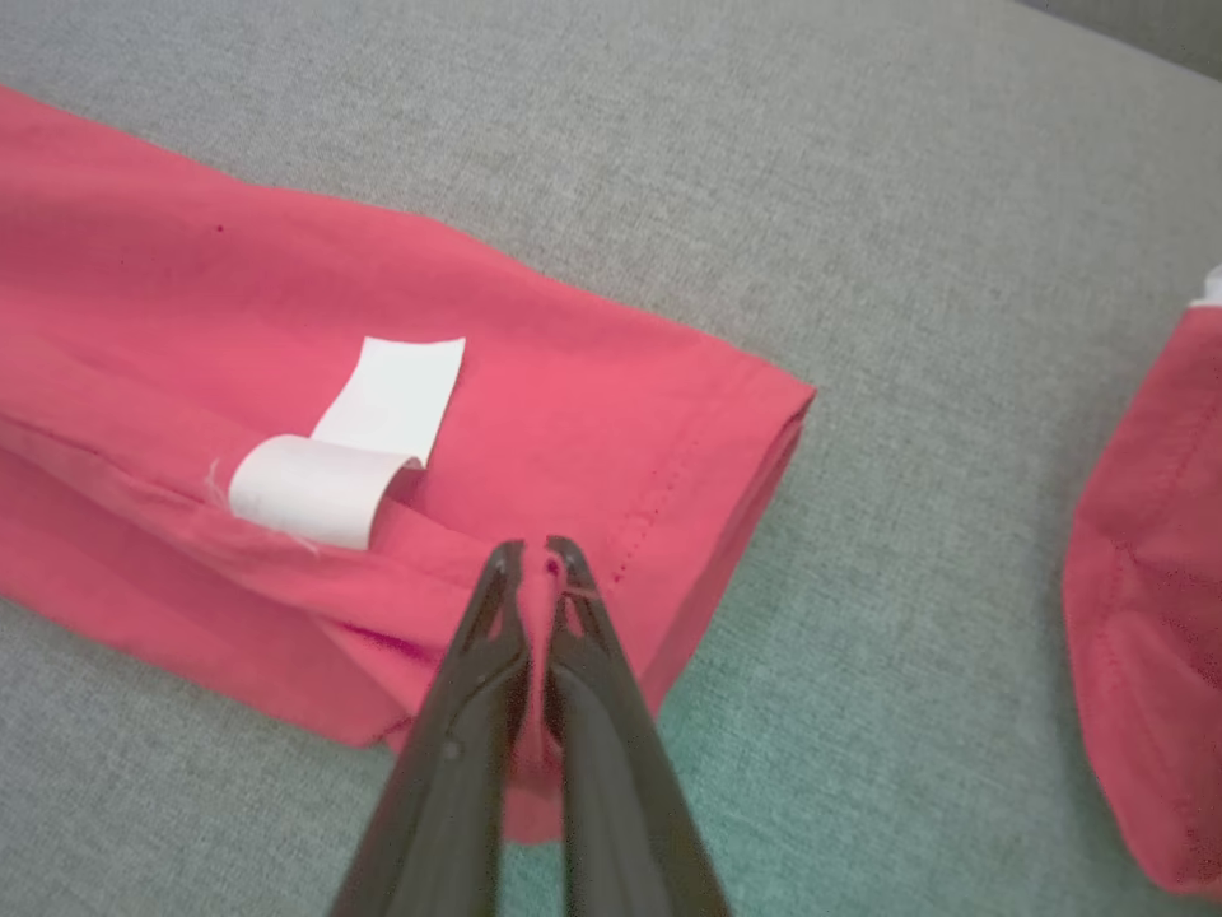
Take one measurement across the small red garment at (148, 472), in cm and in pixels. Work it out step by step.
Actual size ≈ 11.7 cm
Endpoints: (81, 633), (267, 189)
Size in pixels = sqrt((267 - 81)^2 + (633 - 189)^2) = 481 px
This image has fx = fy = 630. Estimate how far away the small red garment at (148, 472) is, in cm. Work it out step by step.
Depth = focal length * actual size / size in pixels = 630 * 11.7 / 481 = 15.3 cm
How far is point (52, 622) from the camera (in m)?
0.15
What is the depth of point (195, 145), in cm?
18.8
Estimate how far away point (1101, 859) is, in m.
0.12
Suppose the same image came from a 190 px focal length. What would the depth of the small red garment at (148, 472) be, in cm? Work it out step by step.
Depth = focal length * actual size / size in pixels = 190 * 11.7 / 481 = 4.6 cm
